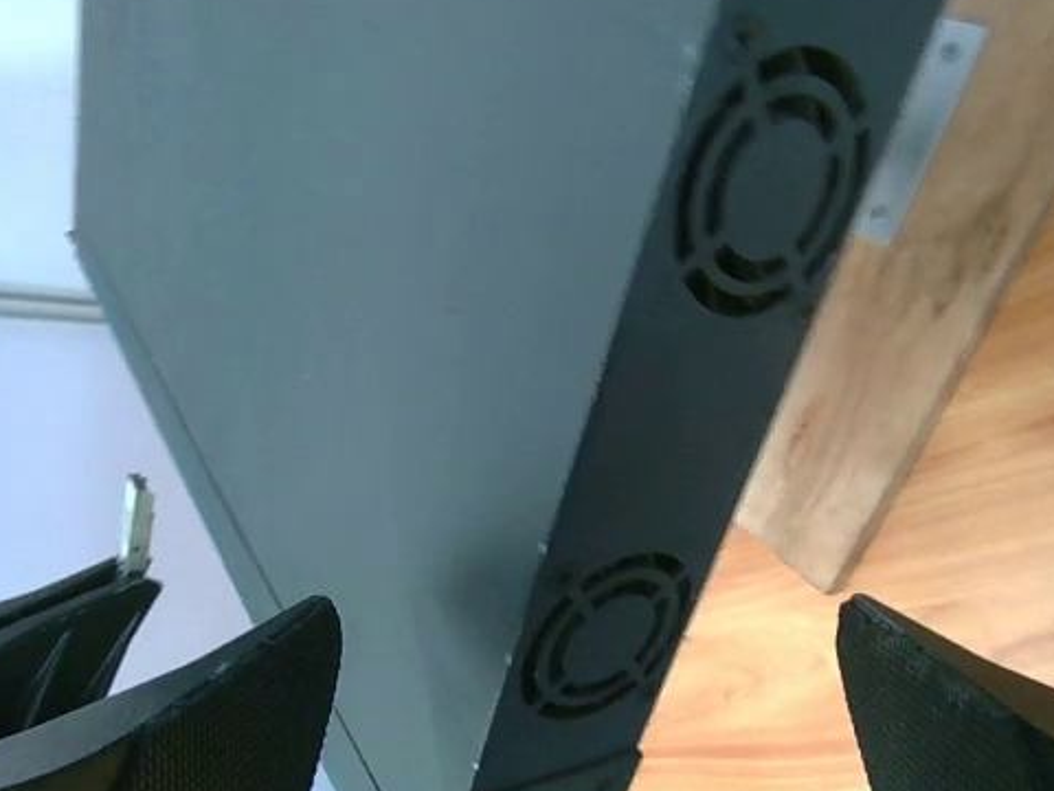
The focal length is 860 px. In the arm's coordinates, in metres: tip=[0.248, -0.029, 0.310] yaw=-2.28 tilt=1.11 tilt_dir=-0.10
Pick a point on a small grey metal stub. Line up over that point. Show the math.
Small grey metal stub: at (951, 53)
Going straight down, the gripper lands at: (592, 606)
Error right in the picture ≈ -0.075 m, after correcting for the viewing angle (in raw pixels, the point is right of the landing spot)
Error up in the picture ≈ 0.207 m
Picture right, in the arm's axes = (cos(yaw), sin(yaw)) = (cos(-2.28), sin(-2.28)) = (-0.651, -0.759)
Picture up, in the arm's axes = (-sin(yaw), cos(yaw)) = (0.759, -0.651)
Move = error right · picture right + error up · picture up = -0.075 · (-0.651, -0.759) + 0.207 · (0.759, -0.651) = (0.206, -0.078) m
Target = tip + move = (0.248, -0.029) + (0.206, -0.078) = (0.454, -0.107) m
Distance to move = √(0.206² + (-0.078)²) = 0.220 m
Lined up already (within 0.02 m)? 0.220 ≥ 0.02, so no
